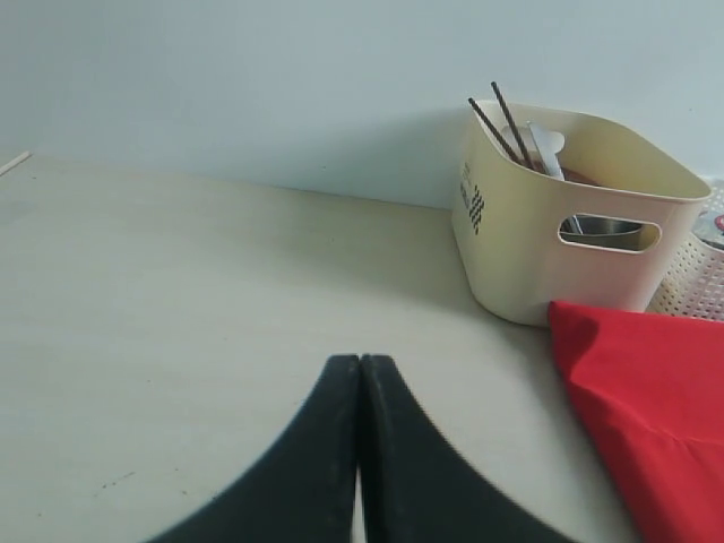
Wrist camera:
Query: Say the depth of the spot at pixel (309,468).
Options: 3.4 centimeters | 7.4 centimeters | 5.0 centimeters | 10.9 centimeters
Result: 7.4 centimeters
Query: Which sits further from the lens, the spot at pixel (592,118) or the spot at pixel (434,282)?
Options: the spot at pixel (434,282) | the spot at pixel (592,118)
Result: the spot at pixel (592,118)
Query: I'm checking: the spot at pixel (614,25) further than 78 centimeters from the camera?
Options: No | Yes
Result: No
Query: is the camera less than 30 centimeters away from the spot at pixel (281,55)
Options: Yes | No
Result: No
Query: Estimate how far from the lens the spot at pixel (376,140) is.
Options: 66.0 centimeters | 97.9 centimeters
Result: 66.0 centimeters
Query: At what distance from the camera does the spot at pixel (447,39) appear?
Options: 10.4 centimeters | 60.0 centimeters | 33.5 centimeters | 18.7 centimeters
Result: 60.0 centimeters
